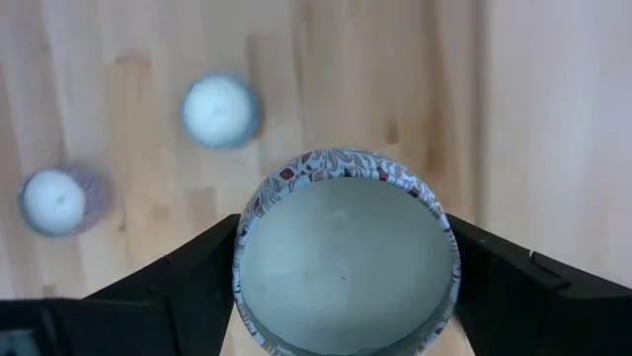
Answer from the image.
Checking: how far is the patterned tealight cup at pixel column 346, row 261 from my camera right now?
8.9 cm

